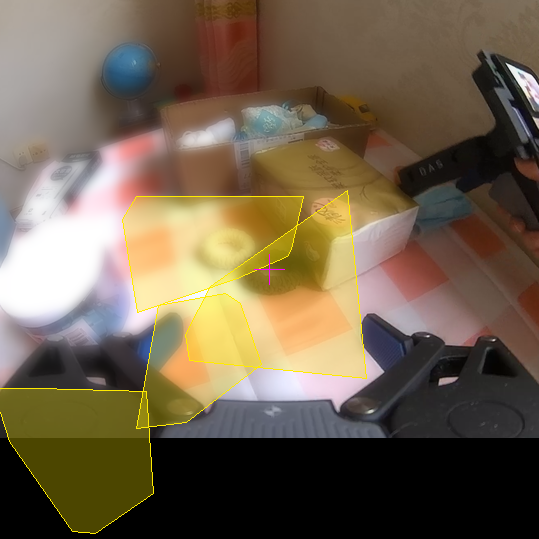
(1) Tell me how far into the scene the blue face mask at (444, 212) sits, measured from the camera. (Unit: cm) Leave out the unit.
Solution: 27.6
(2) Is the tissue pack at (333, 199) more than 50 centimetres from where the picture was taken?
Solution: no
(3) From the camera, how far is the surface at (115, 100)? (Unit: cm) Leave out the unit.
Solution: 106.3
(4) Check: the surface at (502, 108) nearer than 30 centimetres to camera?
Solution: yes
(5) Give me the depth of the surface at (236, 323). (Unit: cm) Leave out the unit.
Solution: 21.5
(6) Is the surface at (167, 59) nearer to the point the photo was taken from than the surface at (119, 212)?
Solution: no
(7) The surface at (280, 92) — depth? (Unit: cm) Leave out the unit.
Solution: 40.6
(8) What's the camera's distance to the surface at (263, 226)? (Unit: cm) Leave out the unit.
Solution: 29.4
